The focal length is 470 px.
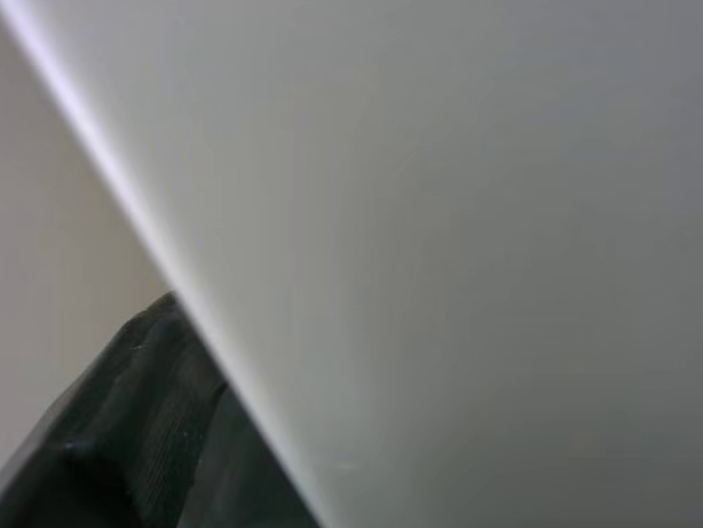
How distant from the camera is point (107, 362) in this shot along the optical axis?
6.3cm

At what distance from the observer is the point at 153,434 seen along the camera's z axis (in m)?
0.060

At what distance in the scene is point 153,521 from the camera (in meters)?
0.062

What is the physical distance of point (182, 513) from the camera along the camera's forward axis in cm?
6.7

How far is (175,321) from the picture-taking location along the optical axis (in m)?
0.068

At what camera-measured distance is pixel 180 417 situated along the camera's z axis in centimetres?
6.5

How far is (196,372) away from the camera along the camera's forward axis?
6.8cm

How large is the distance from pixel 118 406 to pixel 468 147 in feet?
0.172

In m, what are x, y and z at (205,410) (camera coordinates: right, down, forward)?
(-0.022, 0.022, 0.070)

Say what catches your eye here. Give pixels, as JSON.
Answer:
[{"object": "white panel", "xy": [441, 221]}]

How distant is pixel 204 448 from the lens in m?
0.073

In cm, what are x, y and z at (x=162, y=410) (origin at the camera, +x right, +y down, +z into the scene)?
(-2.5, 2.0, 6.2)
